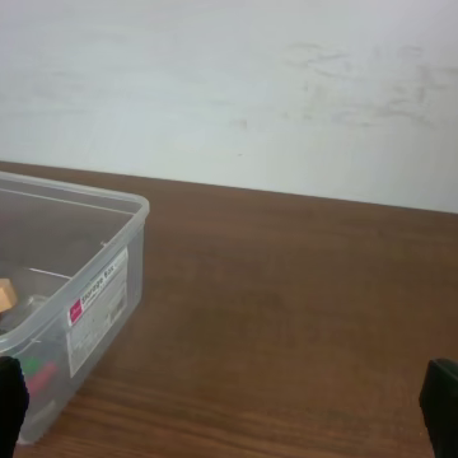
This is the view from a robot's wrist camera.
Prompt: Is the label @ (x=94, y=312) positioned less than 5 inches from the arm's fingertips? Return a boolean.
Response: False

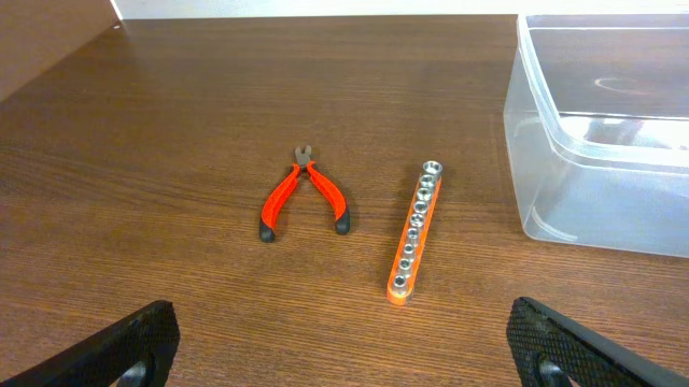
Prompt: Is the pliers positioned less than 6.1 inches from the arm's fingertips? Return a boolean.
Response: False

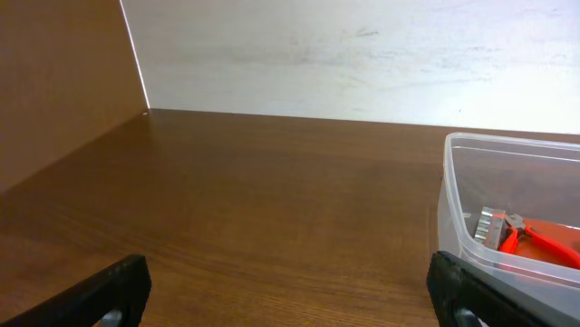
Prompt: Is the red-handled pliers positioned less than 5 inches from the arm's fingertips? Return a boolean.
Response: False

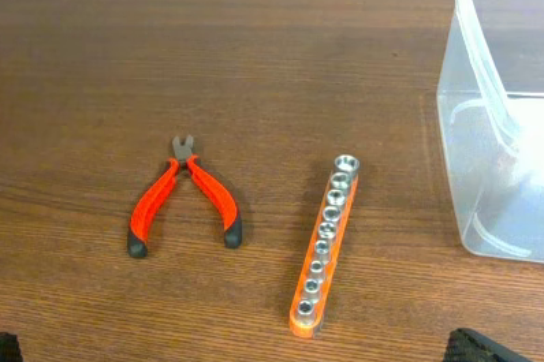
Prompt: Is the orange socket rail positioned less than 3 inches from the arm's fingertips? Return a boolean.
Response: False

